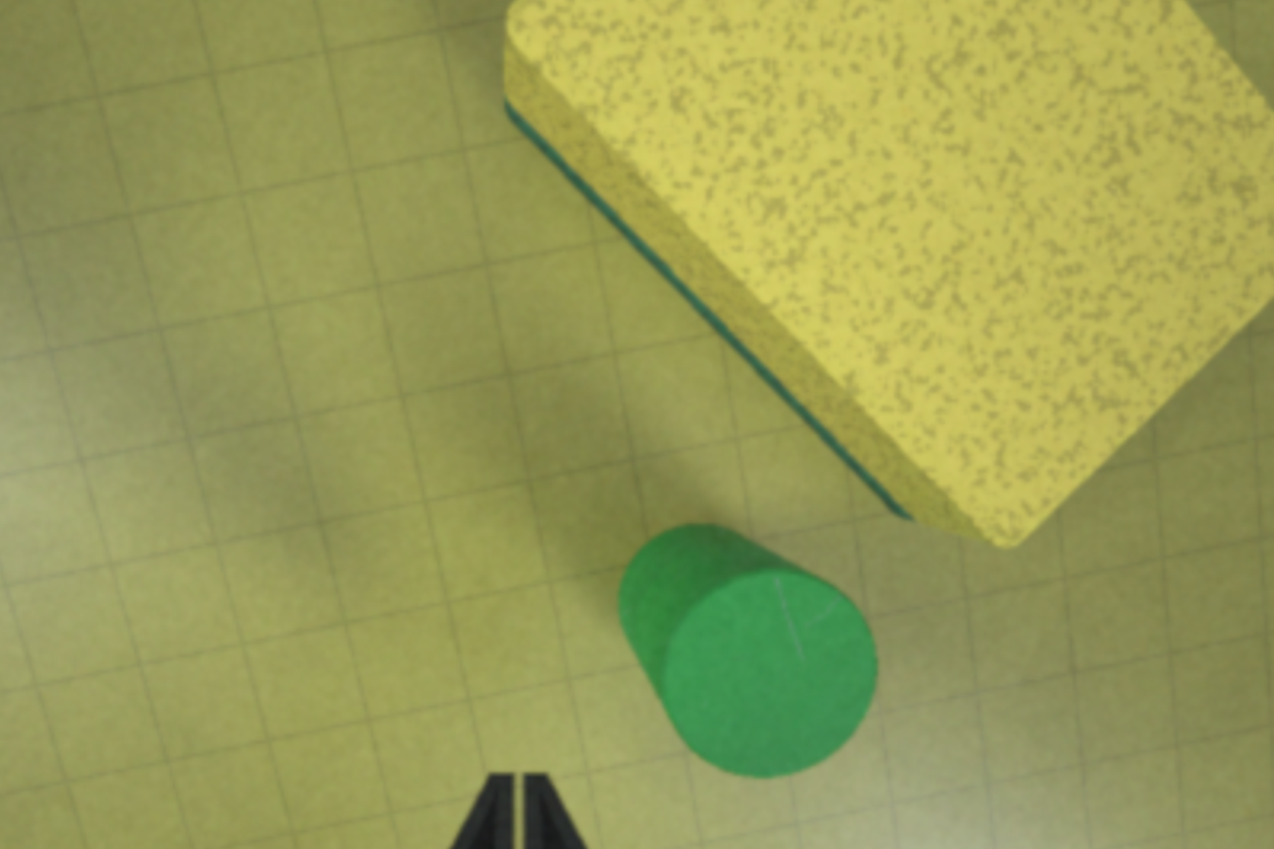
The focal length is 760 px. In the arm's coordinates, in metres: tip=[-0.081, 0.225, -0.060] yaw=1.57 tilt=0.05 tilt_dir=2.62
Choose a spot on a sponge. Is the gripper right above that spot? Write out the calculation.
Sponge: at (921, 170)
Where the gripper would land: (514, 724)
Error right in the image ≈ 0.051 m
Error up in the image ≈ 0.088 m
Image right, in the arm's axes = (cos(yaw), sin(yaw)) = (cos(1.57), sin(1.57)) = (0.001, 1.000)
Image up, in the arm's axes = (-sin(yaw), cos(yaw)) = (-1.000, 0.001)
Move = error right × image right + error up × image up = 0.051 × (0.001, 1.000) + 0.088 × (-1.000, 0.001) = (-0.088, 0.051) m
Goal = tip + move = (-0.081, 0.225) + (-0.088, 0.051) = (-0.169, 0.276) m
Length of the move = √((-0.088)² + 0.051²) = 0.102 m
Lined up (within 0.02 m)? 0.102 ≥ 0.02, so no
